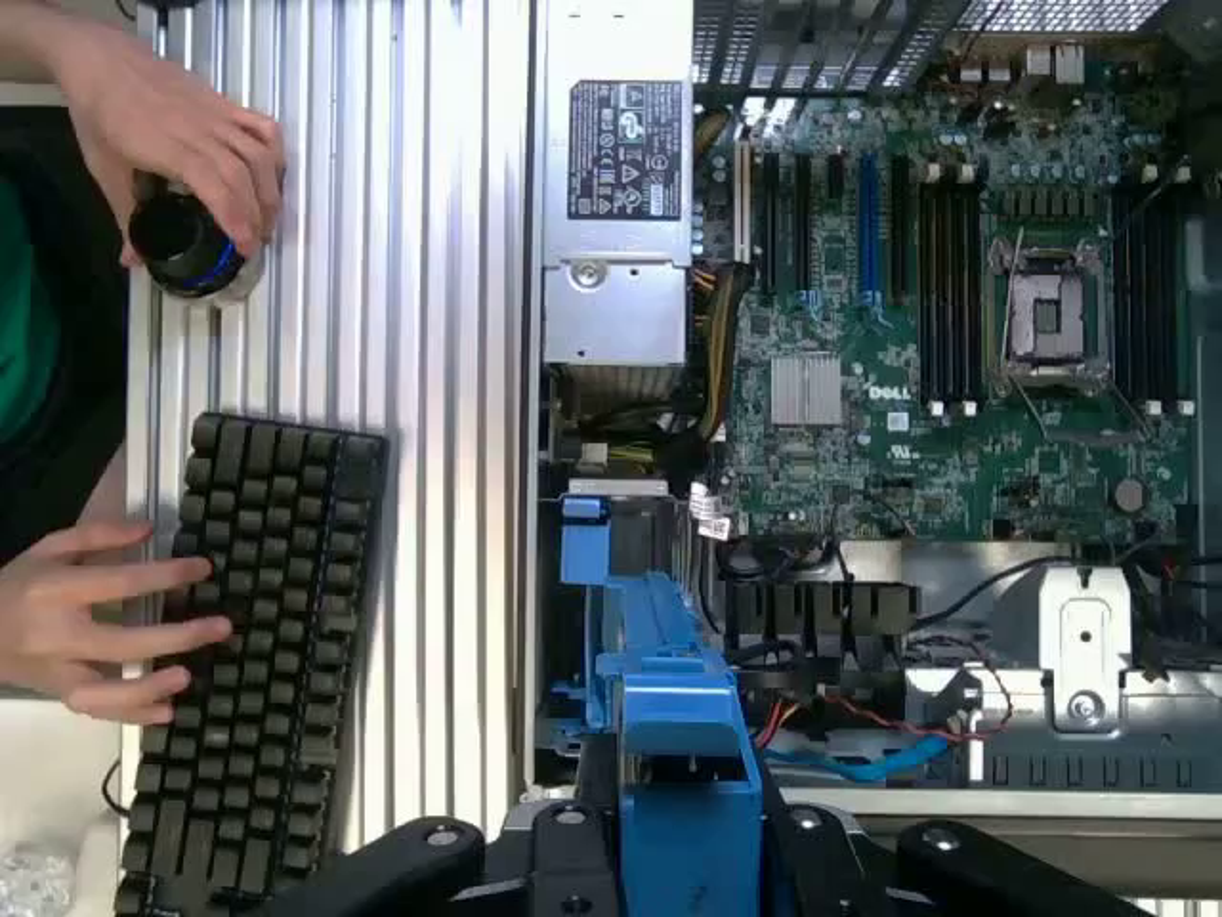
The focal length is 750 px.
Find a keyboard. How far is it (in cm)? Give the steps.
Position in the image: (235, 782)
Edge pixels: (163, 662), (346, 692)
Apparent span = √((346 − 163)² + (692 − 662)²) = 185 px
True span ≈ 11.4 cm
Distance from the camera = focal length × true span / apparent span = 750 × 11.4 / 185 = 46.2 cm
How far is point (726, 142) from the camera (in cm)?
47.4
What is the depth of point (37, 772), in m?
0.611
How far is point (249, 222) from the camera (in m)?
0.454
